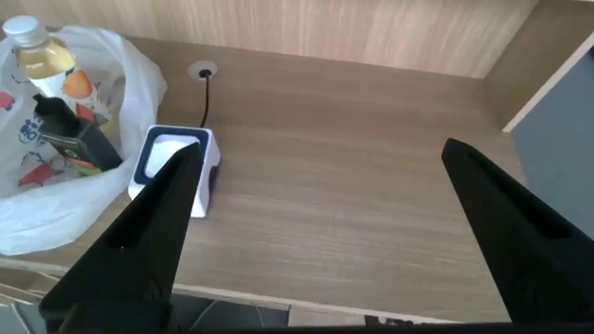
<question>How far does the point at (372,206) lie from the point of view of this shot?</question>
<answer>Along the camera's viewing axis, the point at (372,206) is 46.2 centimetres out.</answer>
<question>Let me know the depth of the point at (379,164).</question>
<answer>The distance between the lens and the point at (379,164) is 50.4 centimetres.</answer>
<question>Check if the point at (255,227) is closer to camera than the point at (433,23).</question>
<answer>yes</answer>
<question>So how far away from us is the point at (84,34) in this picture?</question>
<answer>The point at (84,34) sits 48.2 centimetres from the camera.</answer>
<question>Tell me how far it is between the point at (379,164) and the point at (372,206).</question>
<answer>A string stretched from the point at (379,164) to the point at (372,206) would measure 7.9 centimetres.</answer>
